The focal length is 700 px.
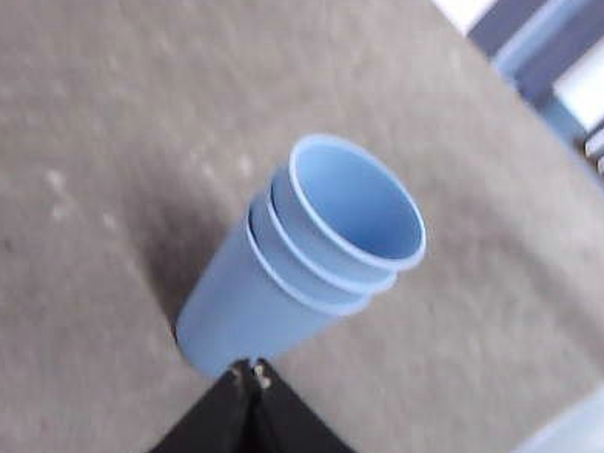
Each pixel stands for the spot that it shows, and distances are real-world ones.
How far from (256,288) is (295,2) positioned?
1.845ft

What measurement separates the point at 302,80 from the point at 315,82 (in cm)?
1.8

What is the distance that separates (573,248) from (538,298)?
0.150 m

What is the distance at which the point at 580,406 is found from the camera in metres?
0.636

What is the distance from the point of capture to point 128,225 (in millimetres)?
456

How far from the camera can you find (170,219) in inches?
19.04

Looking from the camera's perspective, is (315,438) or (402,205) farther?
(402,205)

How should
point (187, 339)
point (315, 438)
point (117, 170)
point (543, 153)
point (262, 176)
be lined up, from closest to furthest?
1. point (315, 438)
2. point (187, 339)
3. point (117, 170)
4. point (262, 176)
5. point (543, 153)

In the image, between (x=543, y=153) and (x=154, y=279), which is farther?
(x=543, y=153)

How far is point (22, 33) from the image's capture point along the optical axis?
1.685 ft

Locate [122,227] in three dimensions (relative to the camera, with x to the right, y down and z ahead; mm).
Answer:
(-118, 0, 452)

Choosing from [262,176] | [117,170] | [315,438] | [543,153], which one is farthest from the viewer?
[543,153]

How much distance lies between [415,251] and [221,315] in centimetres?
11.1

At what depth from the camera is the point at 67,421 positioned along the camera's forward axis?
34.7 centimetres

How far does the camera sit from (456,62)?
1.014 meters

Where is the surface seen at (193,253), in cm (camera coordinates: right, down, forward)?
(-7.5, 1.9, 47.6)

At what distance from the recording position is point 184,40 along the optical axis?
0.638 meters

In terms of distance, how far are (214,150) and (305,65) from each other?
0.742 feet

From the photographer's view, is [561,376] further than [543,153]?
No

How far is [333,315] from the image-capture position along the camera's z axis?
1.181ft

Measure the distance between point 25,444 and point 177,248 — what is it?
175 mm

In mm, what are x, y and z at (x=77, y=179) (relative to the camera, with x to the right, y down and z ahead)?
(-148, -31, 455)

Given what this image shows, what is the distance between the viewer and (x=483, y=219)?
756 mm
